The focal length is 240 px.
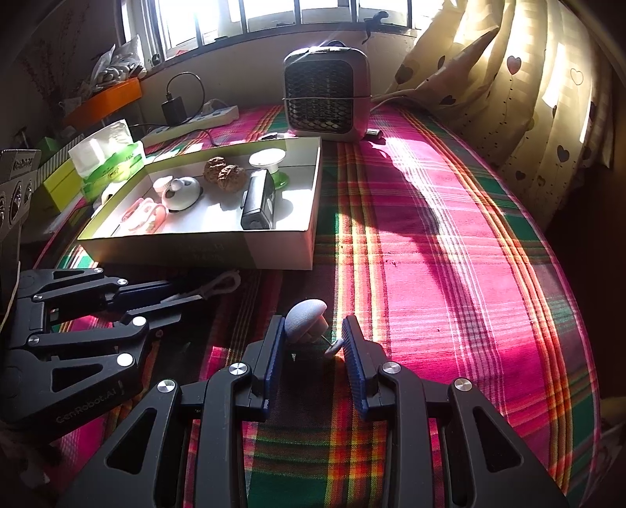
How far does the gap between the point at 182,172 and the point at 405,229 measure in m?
0.266

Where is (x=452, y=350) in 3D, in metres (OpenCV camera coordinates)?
(0.081, 0.051, 0.115)

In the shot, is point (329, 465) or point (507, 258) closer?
point (329, 465)

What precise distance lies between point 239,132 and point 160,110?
44.1 cm

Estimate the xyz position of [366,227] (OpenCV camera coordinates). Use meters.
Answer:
(0.043, -0.027, 0.184)

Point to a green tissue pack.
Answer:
[112,161]

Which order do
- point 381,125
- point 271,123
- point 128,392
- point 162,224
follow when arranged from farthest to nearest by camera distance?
1. point 271,123
2. point 381,125
3. point 162,224
4. point 128,392

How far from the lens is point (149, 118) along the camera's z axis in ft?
1.775

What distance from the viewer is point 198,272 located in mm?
160

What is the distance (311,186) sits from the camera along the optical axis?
0.727ft

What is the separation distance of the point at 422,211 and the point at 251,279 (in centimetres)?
15.2

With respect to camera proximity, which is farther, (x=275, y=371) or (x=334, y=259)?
(x=334, y=259)

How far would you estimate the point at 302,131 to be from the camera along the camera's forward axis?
293 millimetres

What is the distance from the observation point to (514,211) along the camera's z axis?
7.37 inches

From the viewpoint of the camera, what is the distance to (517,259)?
0.489ft

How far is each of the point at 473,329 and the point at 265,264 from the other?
142mm

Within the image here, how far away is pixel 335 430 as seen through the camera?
0.315 feet

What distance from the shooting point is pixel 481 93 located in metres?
0.338
